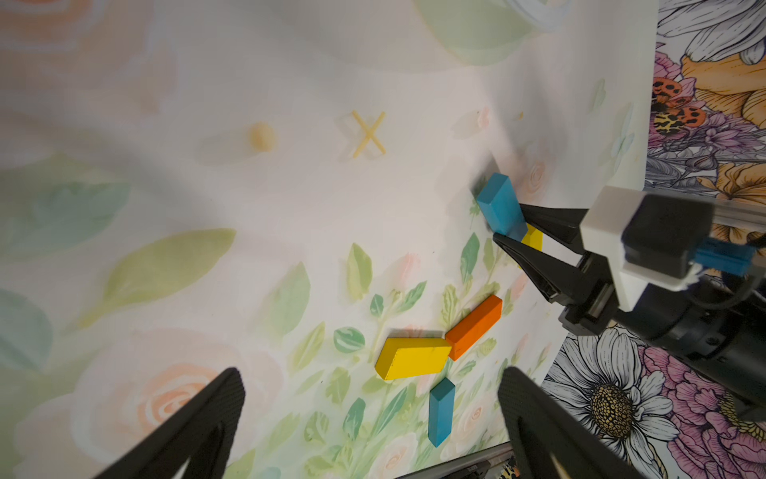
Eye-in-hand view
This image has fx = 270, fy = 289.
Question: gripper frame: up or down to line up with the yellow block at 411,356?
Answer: down

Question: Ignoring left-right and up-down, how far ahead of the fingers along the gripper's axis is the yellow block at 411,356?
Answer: 103 mm

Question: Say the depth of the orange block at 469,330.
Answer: 289 mm

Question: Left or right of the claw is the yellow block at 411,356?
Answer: right

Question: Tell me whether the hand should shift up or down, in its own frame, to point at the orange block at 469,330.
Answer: down

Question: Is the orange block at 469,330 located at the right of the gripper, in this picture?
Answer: yep

